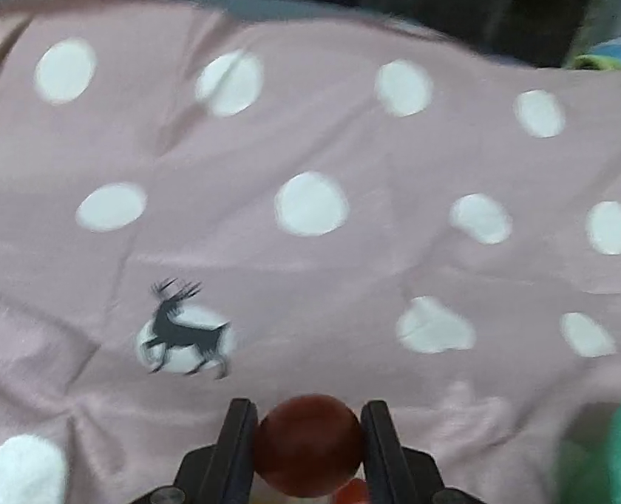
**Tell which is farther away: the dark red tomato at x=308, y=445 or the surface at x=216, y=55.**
surface at x=216, y=55

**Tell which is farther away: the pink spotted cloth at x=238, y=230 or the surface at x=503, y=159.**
surface at x=503, y=159

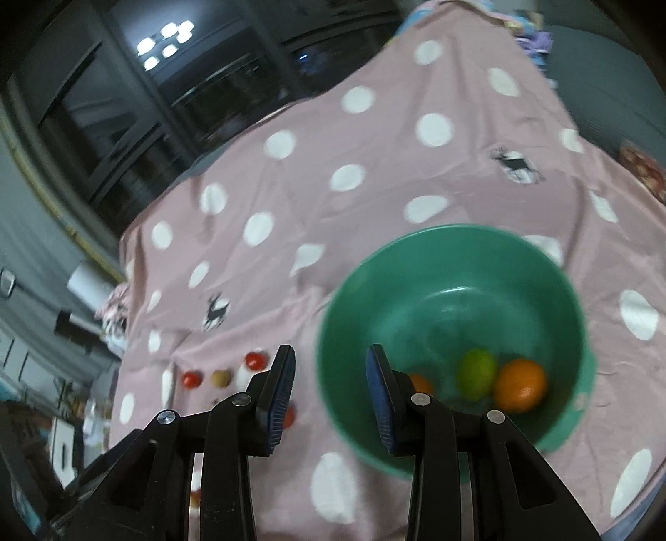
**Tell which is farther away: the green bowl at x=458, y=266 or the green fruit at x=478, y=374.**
green bowl

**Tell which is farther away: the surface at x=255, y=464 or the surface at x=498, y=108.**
surface at x=498, y=108

